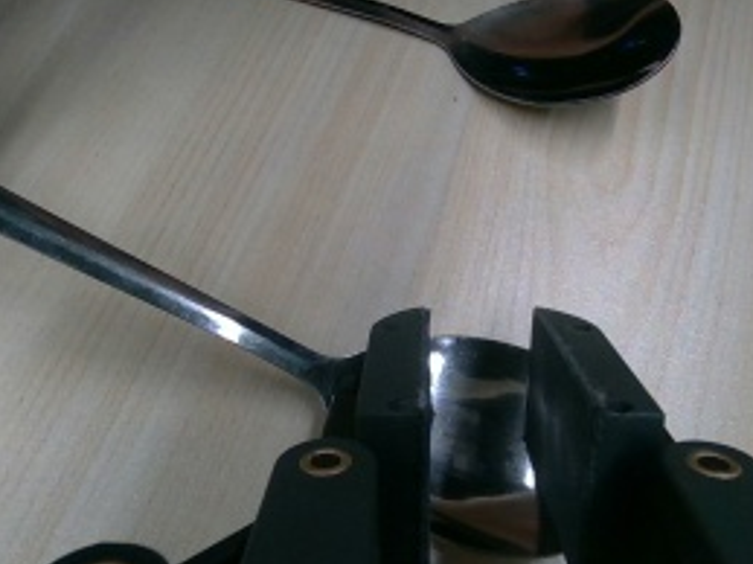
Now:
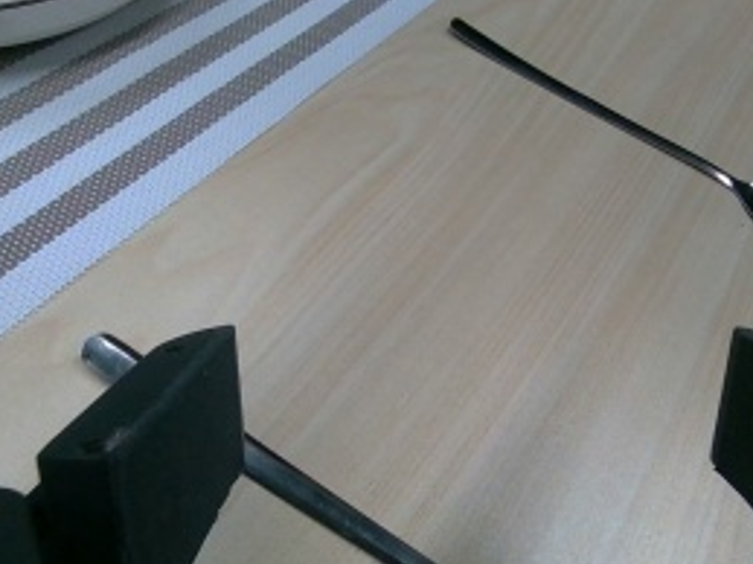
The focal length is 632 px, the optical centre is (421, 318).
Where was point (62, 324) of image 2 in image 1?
out of view
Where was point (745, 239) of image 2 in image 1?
[462, 121]
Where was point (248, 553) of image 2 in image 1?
out of view
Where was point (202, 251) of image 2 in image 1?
out of view
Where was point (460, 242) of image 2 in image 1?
out of view
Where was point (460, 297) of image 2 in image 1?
out of view
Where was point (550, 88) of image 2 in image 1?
out of view
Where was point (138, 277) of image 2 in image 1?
out of view
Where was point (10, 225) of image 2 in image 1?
out of view
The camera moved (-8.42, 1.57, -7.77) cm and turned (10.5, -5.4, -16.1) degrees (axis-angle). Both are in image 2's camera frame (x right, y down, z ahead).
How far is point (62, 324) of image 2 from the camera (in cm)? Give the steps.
Match in image 1: out of view, so can't triangulate
Depth ≈ 16.4 cm
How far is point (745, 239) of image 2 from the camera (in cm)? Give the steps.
Match in image 1: (462, 121)
Lens distortion: small
Without the rotation = (462, 121) rotated by (-10.5, 5.4, 16.1) degrees = (555, 266)
Disparity in x = 555 - 745 = -190 px
Pixels from centre = 555 - 421 = 134 px
Depth = (focal length × move right - pixels from centre × move ahead) / disparity = (632 × (-8.42) - 134 × (-7.77)) / (-190) = (-5321.44 - (-1041.18)) / (-190) = -4280.26 / (-190) = 22.5 cm
